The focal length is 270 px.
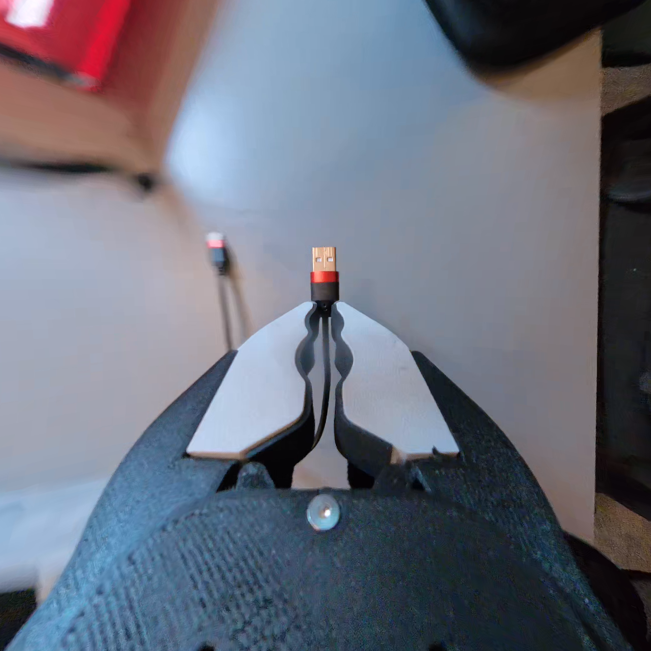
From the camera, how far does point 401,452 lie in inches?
2.51

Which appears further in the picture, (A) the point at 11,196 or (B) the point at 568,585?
(A) the point at 11,196

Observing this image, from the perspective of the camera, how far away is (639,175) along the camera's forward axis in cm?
18.3

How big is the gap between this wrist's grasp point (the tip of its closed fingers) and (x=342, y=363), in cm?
5.0

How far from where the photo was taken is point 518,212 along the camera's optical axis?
0.616 feet

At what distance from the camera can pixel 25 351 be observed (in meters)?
0.205

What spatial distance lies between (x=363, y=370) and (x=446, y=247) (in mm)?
144

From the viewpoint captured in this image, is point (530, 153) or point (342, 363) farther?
point (530, 153)

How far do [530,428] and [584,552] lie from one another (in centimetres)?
7.8

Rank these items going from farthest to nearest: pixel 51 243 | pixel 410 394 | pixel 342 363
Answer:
pixel 51 243 > pixel 342 363 > pixel 410 394

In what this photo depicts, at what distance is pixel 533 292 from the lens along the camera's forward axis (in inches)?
7.37

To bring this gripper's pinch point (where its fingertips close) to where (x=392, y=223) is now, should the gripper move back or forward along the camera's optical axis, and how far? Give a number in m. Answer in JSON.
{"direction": "forward", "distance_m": 0.048}

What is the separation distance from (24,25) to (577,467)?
420 mm

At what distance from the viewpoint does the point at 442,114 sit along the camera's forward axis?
190 mm

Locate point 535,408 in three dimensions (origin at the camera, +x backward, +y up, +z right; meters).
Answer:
(-0.187, -0.057, 0.144)

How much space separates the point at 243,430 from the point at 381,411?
36 millimetres

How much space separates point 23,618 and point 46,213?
287 millimetres

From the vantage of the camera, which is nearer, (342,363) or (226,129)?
(342,363)

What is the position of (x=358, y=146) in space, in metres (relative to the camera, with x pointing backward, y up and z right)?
(-0.193, 0.126, 0.023)

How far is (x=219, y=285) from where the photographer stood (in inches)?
7.81

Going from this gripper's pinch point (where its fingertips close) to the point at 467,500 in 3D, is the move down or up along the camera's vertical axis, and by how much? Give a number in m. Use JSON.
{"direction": "down", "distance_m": 0.044}

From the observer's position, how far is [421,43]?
0.191 m

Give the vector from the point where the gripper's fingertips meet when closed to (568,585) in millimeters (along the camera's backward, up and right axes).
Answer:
(99, -52, 40)

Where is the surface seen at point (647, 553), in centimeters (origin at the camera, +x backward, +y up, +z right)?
(-24.3, -20.3, 28.7)

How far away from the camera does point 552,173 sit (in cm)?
18.7

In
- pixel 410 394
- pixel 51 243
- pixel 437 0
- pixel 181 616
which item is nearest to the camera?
pixel 181 616

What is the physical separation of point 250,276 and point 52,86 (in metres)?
0.206
